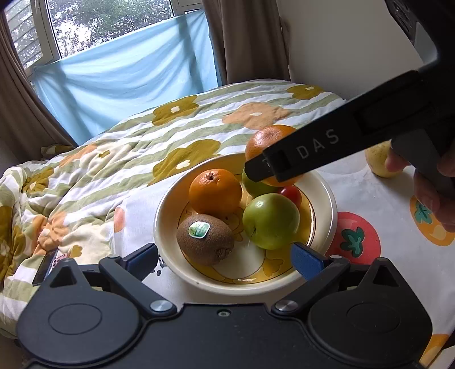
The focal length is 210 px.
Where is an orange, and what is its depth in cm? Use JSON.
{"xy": [215, 191], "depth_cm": 22.5}
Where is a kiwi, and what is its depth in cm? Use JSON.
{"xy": [207, 250], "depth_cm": 18.9}
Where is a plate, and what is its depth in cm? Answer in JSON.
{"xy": [252, 269], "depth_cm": 19.9}
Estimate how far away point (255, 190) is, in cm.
24.2
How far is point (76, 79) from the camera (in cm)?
102.8
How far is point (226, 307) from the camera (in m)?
0.06
